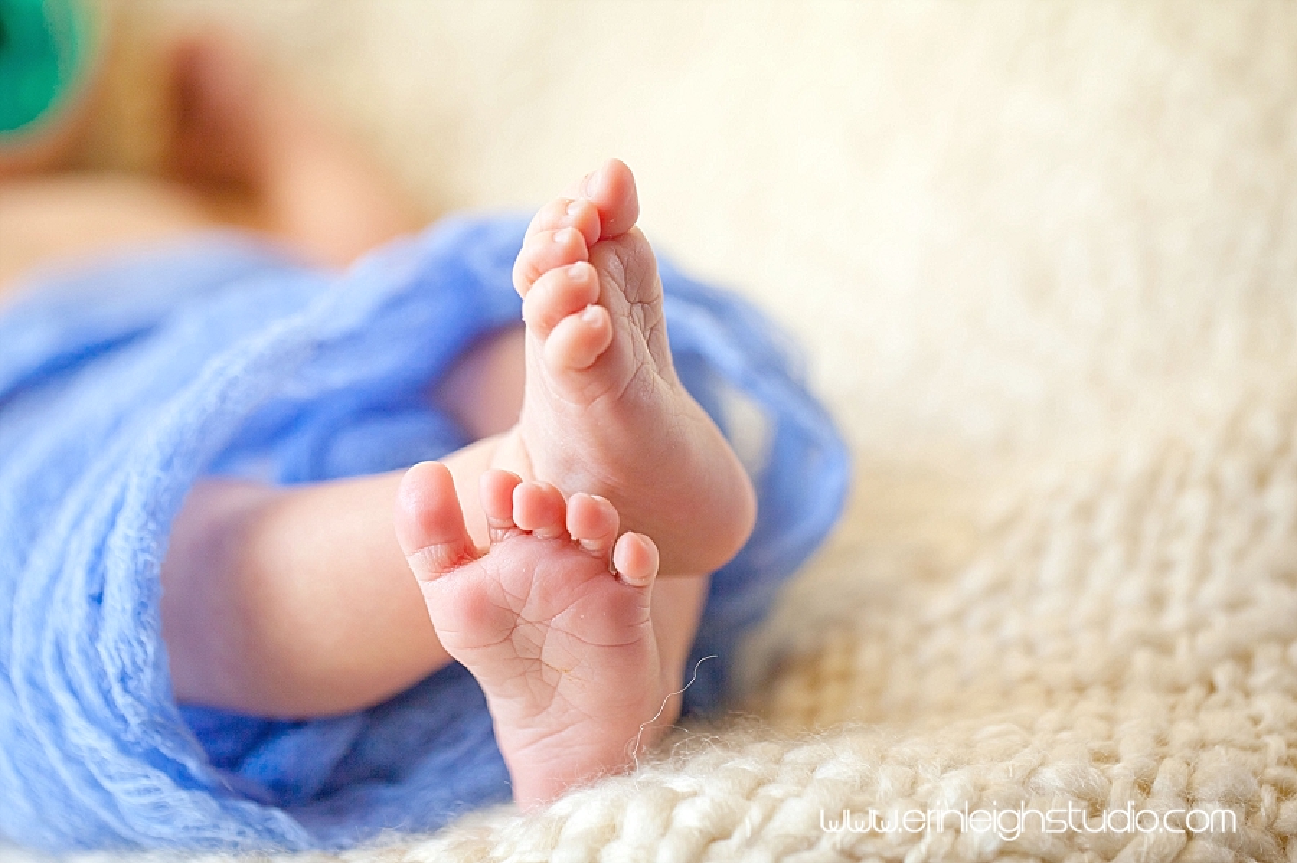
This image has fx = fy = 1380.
The point at (234, 386) appears at a camera distance of 27.6cm.
The stray white thread at (663, 708) appears at a camera distance of 24.9cm.
The point at (111, 734) appears at a camera distance of 25.1cm.
The point at (453, 326) appears at a camera distance of 31.1cm.
The point at (611, 631) appears at a camera distance of 22.1cm.
